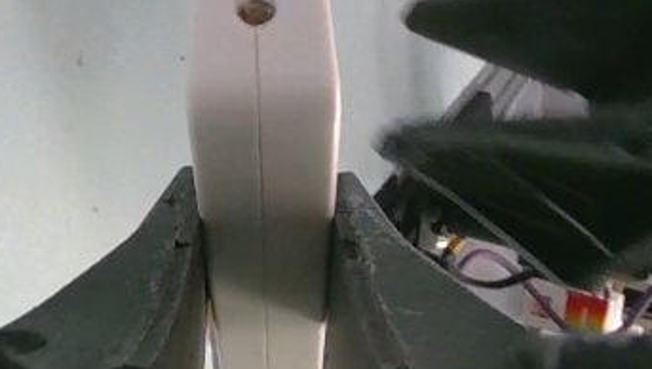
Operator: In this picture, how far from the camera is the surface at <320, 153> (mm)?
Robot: Depth: 114 millimeters.
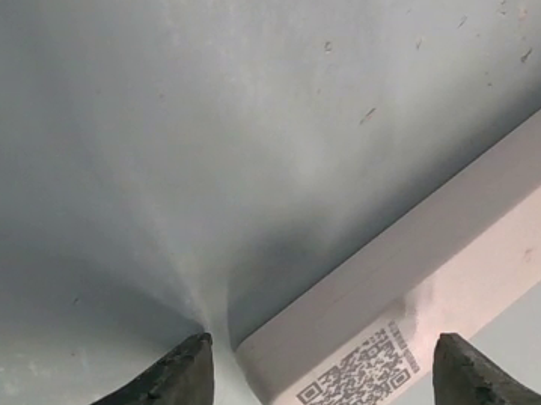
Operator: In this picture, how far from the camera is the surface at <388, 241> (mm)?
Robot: Depth: 154 millimeters.
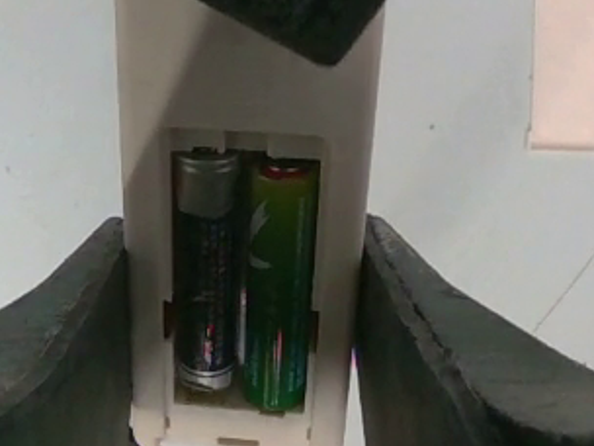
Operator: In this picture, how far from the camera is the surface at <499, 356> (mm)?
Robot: Depth: 89 millimeters.
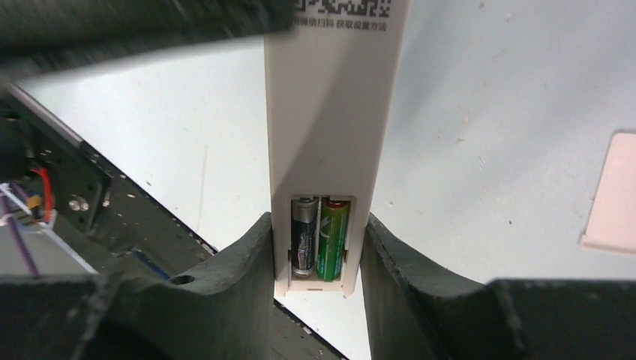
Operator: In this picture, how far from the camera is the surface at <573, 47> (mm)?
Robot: Depth: 150 millimeters.
